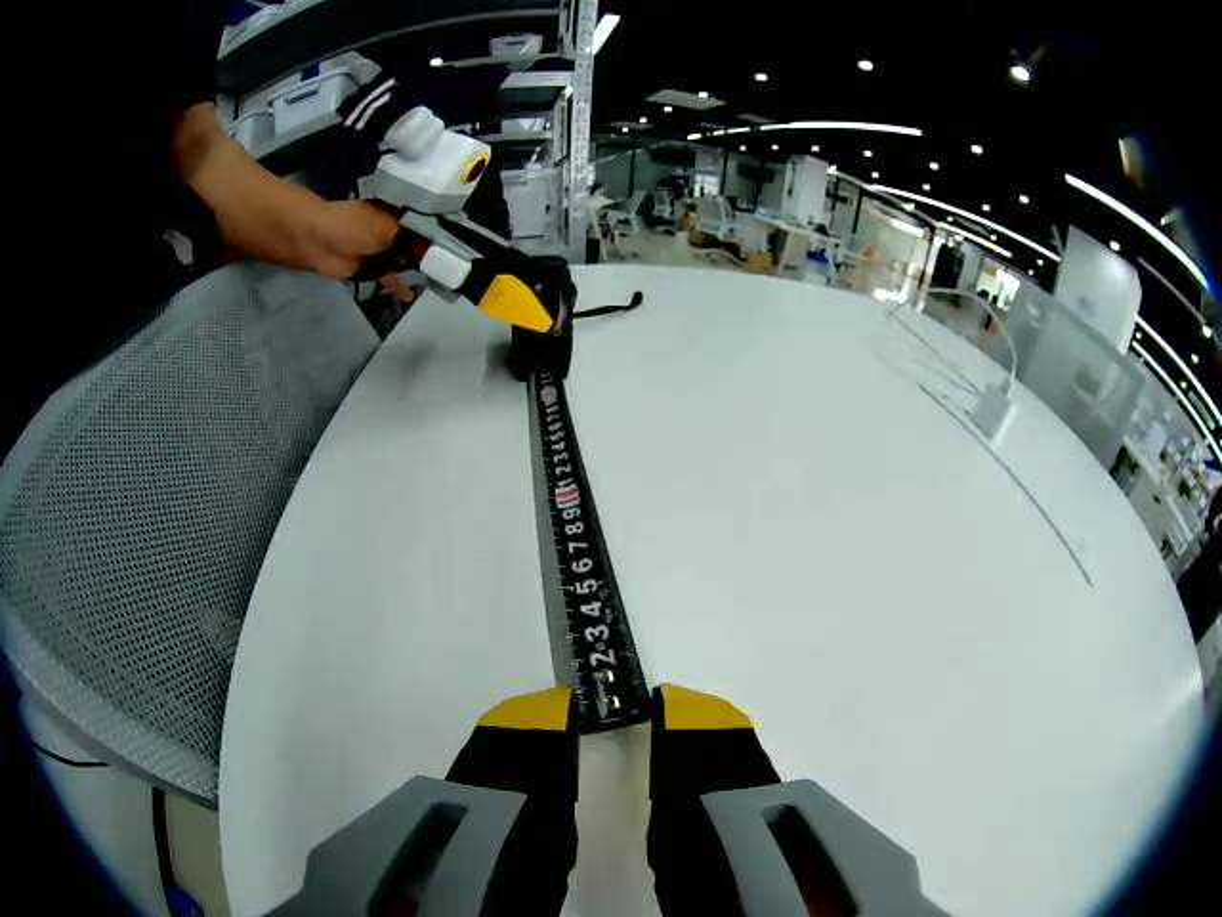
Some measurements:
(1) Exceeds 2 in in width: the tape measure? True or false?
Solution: False
